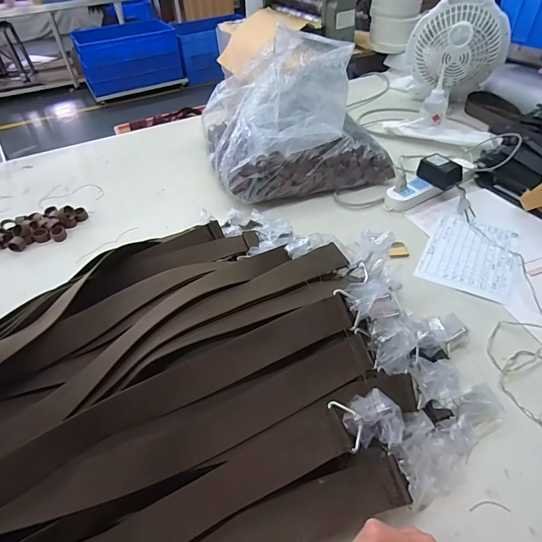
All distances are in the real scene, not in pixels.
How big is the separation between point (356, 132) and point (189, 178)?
404 millimetres

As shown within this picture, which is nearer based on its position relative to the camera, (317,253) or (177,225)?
(317,253)

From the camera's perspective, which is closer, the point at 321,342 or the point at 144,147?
the point at 321,342

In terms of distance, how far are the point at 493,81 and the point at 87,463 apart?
130.3 cm

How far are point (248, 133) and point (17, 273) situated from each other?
531 mm

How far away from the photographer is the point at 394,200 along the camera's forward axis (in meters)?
0.756

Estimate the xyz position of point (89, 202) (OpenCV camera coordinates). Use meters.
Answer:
(-0.417, -0.158, 0.829)

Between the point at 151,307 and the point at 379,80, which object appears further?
the point at 379,80

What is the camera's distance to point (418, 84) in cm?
112.5

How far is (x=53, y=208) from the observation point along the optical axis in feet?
2.611

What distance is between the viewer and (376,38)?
137.5cm

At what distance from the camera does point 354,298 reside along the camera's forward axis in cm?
43.7

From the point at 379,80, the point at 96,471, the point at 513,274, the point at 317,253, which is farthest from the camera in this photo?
the point at 379,80

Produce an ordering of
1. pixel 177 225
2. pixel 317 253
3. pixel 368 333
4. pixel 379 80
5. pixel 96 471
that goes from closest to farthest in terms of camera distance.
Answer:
pixel 96 471 → pixel 368 333 → pixel 317 253 → pixel 177 225 → pixel 379 80

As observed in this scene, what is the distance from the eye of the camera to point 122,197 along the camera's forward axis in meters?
0.852

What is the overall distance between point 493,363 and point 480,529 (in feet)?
0.671

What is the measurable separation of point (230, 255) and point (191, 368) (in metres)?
0.196

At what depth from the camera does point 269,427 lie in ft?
1.306

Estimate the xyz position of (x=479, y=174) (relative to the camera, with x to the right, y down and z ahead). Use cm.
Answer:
(45.7, -21.4, 82.3)

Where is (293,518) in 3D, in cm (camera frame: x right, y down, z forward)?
(2.2, 24.1, 38.7)

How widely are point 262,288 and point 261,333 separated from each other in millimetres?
65

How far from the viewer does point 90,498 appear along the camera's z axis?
359mm

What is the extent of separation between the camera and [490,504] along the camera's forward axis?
403mm
